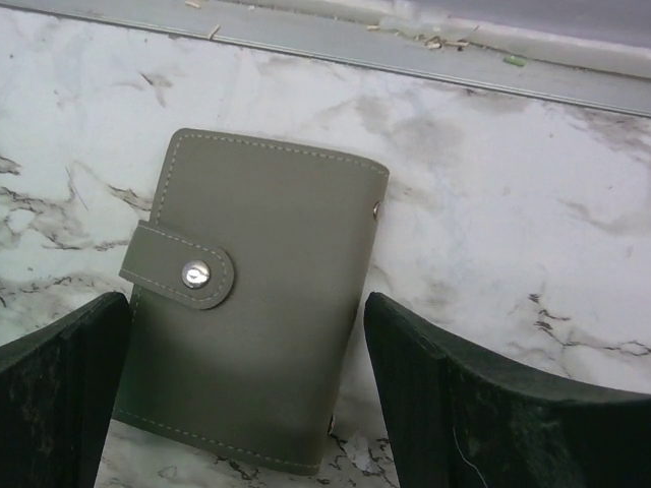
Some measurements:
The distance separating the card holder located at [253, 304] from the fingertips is 0.6cm.
